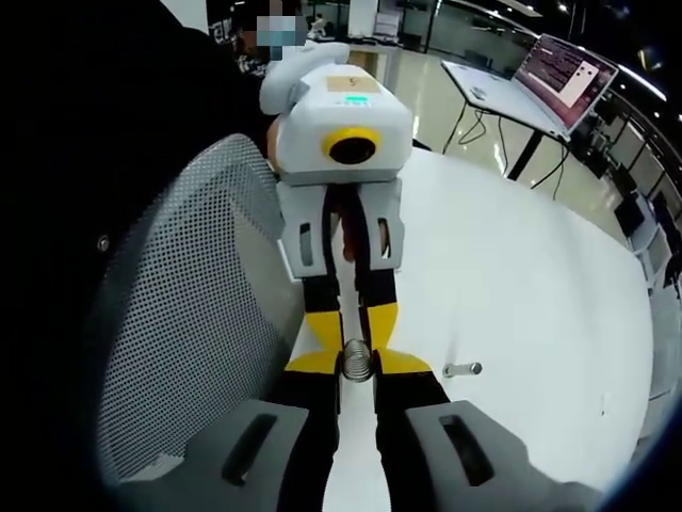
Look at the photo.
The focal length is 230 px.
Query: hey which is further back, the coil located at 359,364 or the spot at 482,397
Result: spot at 482,397
